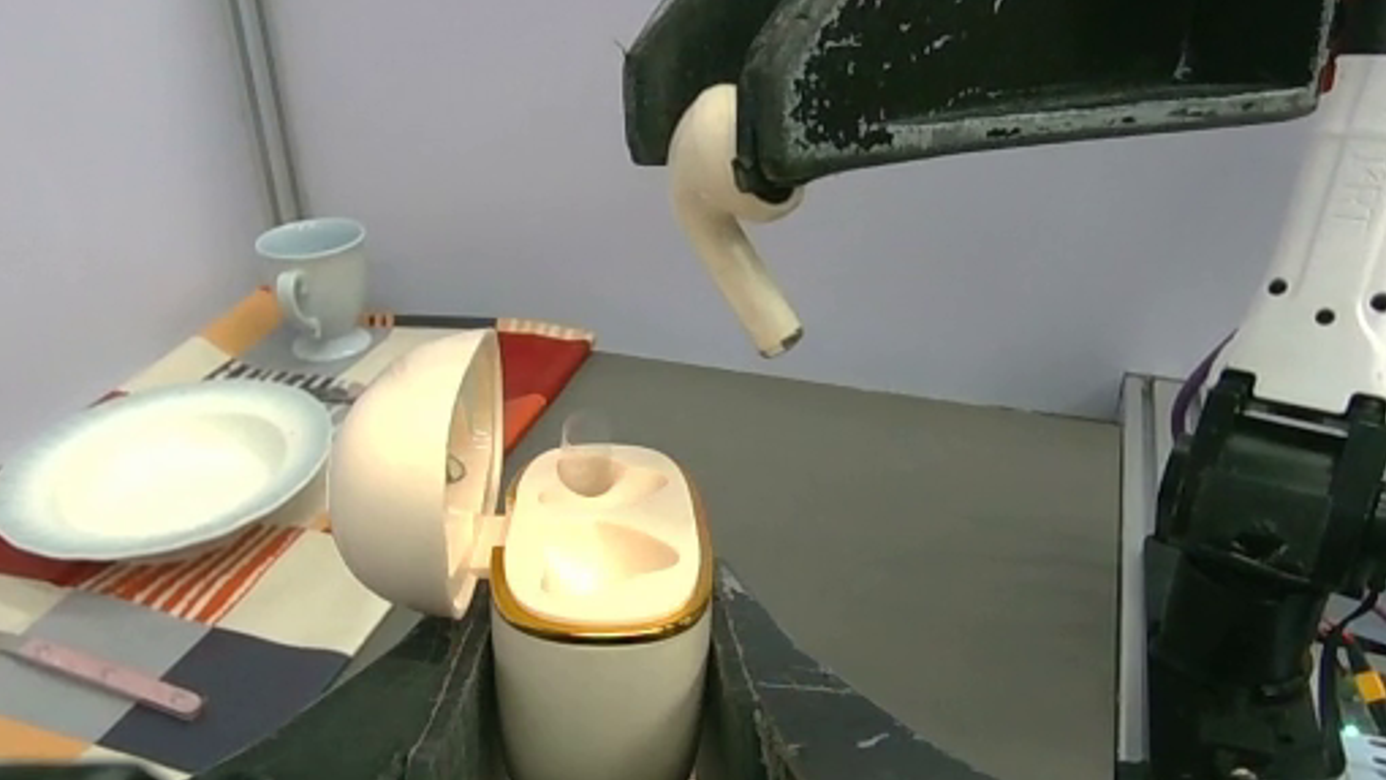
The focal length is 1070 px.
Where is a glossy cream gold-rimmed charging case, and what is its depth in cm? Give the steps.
Position in the image: (601, 582)
Edge pixels: (398, 361), (694, 758)
Span in pixels = √((694 - 398)² + (758 - 361)²) = 495 px
True span ≈ 5.1 cm
Depth = focal length · true span / span in pixels = 1070 · 5.1 / 495 = 11.0 cm
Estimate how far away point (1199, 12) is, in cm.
13.2
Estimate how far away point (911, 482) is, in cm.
67.0
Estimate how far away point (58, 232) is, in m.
0.775
